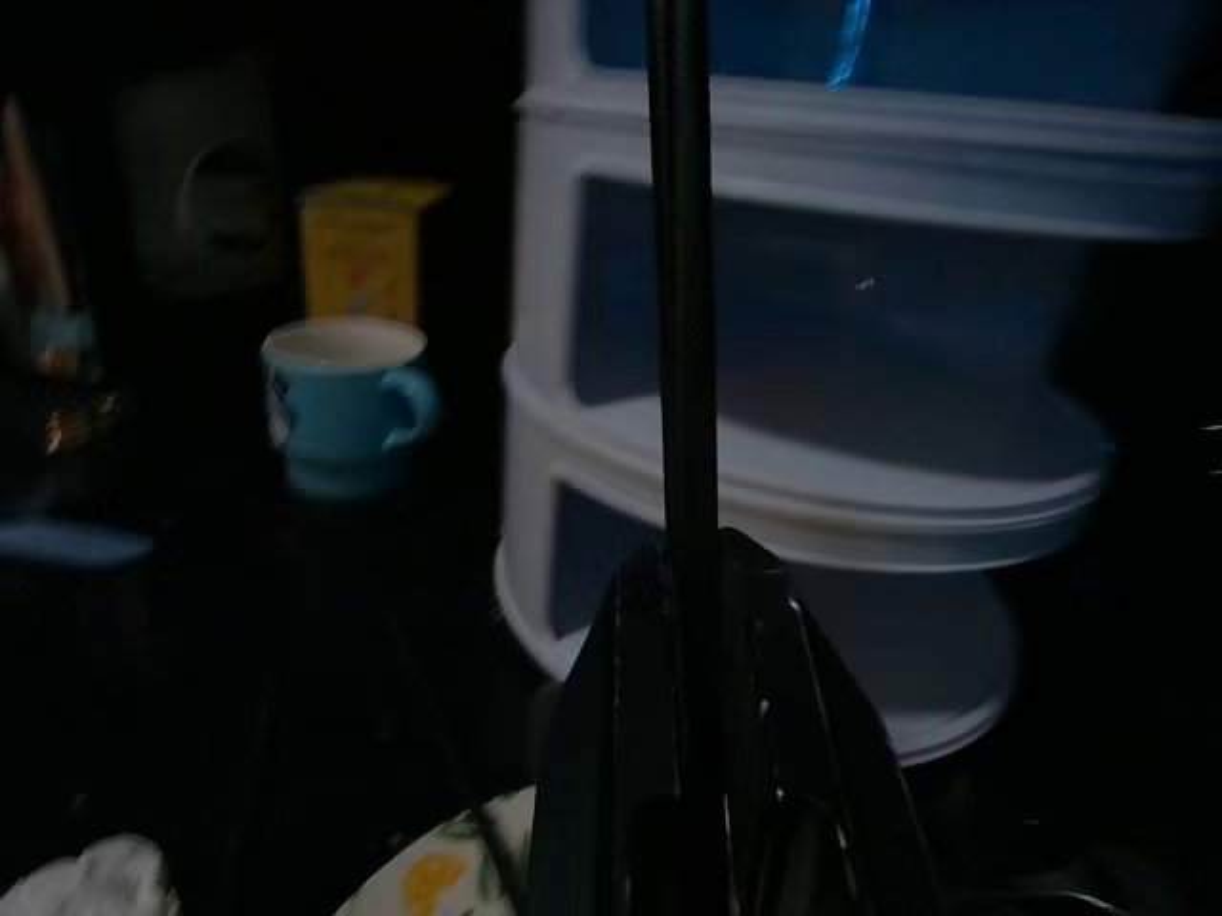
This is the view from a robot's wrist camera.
- Could you tell me the width of the blue mug (inches)?
- 3.5 in
- Please determine how far apart the yellow box and the blue mug are. Measure in inches.
- 4.7 in
- In terms of distance to the camera, which is greater: the yellow box or the blue mug?
- the yellow box
- Compute the depth of the stacked white containers in camera coordinates. Measure in inches.
- 10.1 in
